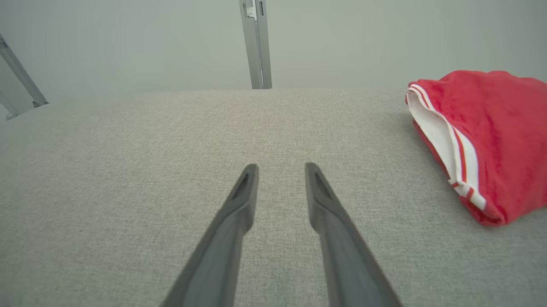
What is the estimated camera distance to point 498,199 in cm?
16.2

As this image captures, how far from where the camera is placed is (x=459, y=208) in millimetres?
184

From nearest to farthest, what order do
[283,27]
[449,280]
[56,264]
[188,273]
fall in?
1. [188,273]
2. [449,280]
3. [56,264]
4. [283,27]

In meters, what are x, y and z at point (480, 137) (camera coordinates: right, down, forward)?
(0.197, -0.014, 0.195)

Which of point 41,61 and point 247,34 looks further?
point 41,61

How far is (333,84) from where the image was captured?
71.9cm

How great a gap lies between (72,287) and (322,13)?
73.2 centimetres

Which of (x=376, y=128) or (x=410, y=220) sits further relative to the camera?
(x=376, y=128)

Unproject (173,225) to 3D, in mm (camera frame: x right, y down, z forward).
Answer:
(-91, 66, 190)

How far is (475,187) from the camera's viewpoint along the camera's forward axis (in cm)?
17.3

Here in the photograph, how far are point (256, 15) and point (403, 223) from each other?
0.660 metres

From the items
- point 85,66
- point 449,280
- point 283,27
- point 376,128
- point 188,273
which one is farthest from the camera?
point 85,66

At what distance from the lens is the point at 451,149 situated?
0.199 m

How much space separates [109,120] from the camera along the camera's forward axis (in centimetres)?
35.6

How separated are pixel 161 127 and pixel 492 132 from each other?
39.8cm

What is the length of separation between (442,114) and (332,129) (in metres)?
0.119

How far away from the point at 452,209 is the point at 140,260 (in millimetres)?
272

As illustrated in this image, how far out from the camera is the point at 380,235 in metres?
0.172

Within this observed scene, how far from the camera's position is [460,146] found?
0.192 m

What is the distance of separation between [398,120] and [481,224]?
0.165 meters

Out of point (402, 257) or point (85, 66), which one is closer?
point (402, 257)

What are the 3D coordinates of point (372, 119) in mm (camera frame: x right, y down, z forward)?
(142, -49, 302)

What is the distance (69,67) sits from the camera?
31.02 inches
